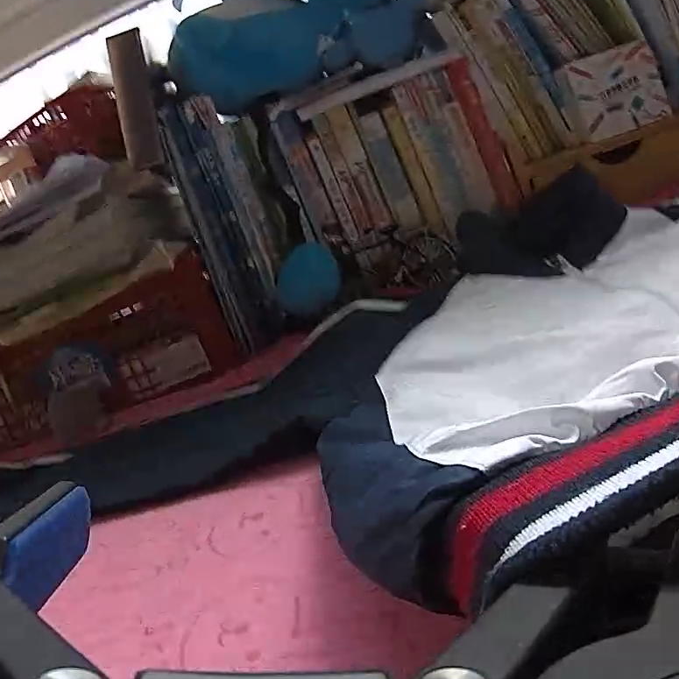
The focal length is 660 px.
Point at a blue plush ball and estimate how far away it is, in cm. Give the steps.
Pixel: (307, 281)
Edges: (282, 307), (333, 256)
Apparent size = sqrt((333 - 282)**2 + (307 - 256)**2) = 72 px
True size ~ 7.5 cm
Depth = focal length * true size / apparent size = 660 * 7.5 / 72 = 68.8 cm
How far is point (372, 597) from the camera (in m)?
0.28
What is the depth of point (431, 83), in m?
0.67
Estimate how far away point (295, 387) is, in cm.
52.2
